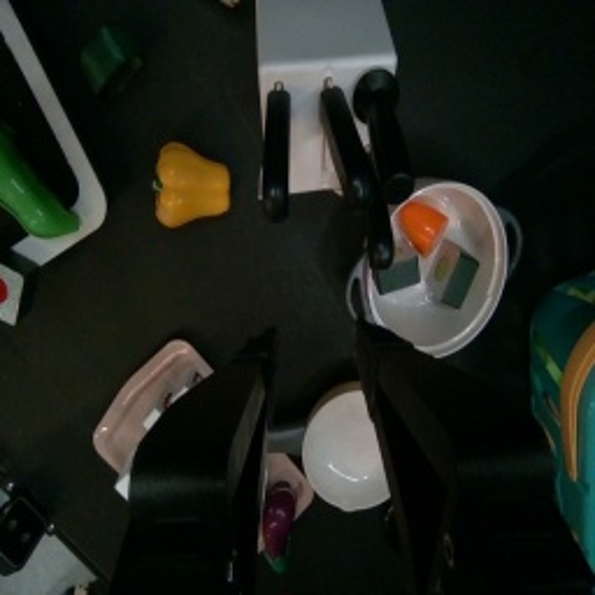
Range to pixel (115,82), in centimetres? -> 28.8
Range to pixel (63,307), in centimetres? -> 35.1
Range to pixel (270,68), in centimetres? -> 18.4
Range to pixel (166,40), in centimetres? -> 29.1
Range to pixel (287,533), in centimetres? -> 41.1
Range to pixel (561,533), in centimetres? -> 6.8
